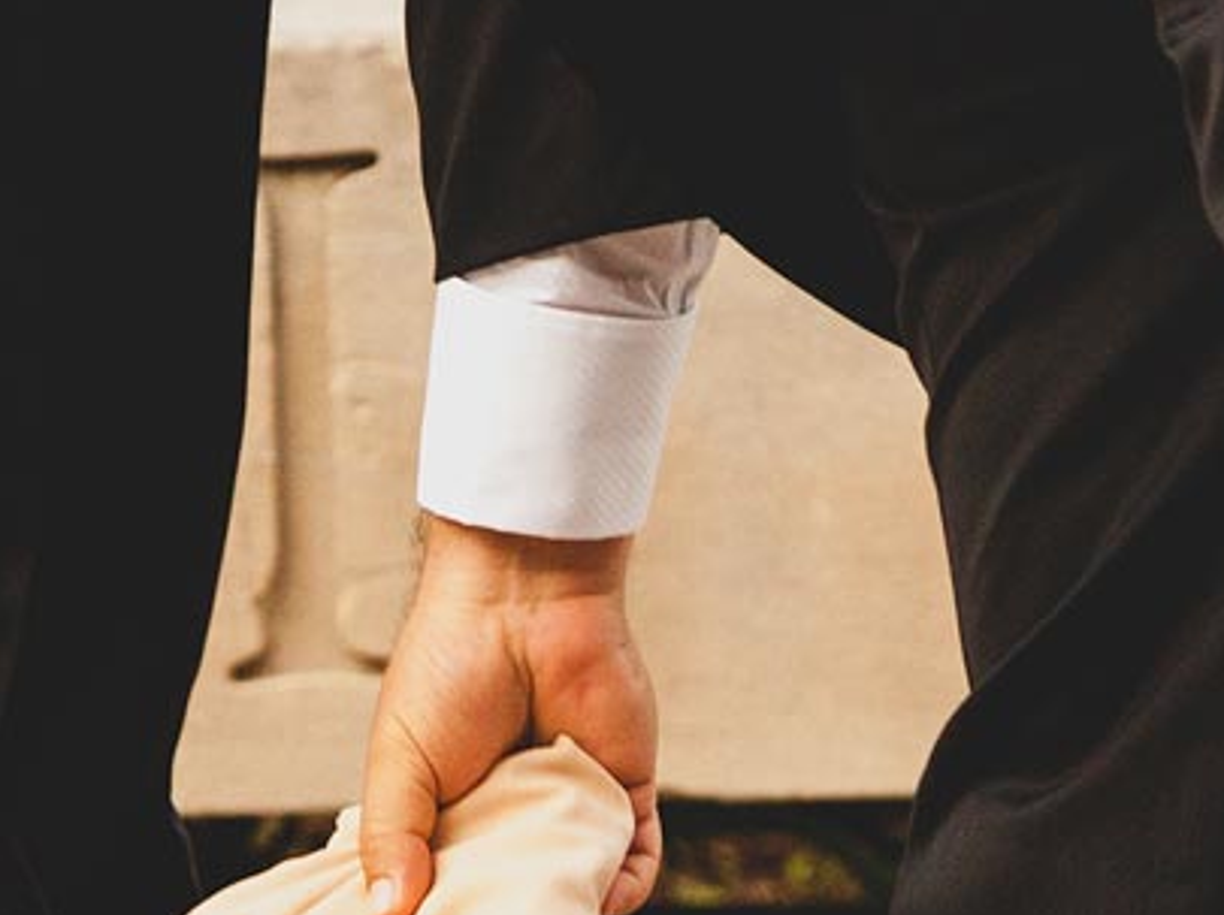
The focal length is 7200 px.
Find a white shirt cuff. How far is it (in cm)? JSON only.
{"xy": [545, 412], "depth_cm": 267.2}
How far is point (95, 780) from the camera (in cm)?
300.4
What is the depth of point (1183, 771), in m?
2.498
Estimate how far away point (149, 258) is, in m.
2.934
